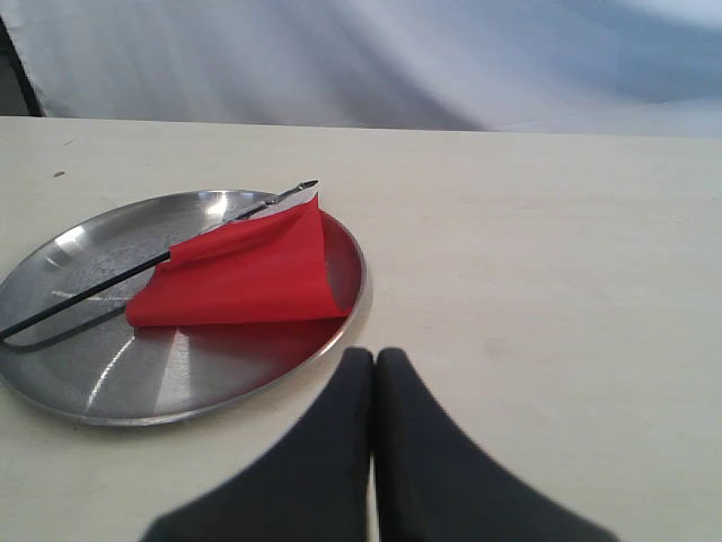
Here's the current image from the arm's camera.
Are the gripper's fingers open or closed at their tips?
The fingers are closed, with their tips together.

Find the depth of the tray at 68,383. Roughly is fine.
around 339 millimetres

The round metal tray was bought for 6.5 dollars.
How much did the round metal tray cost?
6.5 dollars

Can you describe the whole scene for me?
A round silver metal tray sits on the left side of a pale tabletop, holding a red piece of cloth on a thin dark stick. The rest of the table is mostly bare, and a whitish sheet hangs behind it. Dark gripper fingers show at the bottom of the view.

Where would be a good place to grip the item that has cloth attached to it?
By its thin dark stick.

